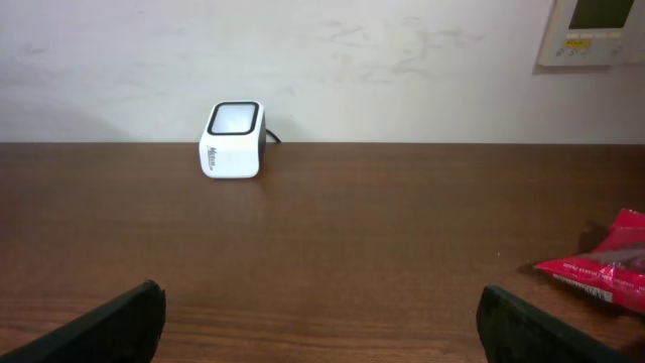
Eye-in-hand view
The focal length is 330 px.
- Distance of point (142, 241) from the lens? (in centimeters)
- 38.3 cm
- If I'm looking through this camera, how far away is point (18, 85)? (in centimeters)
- 60.4 cm
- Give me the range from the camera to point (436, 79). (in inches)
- 22.4 in
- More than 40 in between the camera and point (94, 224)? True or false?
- False
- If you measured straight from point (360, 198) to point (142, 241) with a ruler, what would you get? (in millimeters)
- 279 mm
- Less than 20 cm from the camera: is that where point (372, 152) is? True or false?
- False
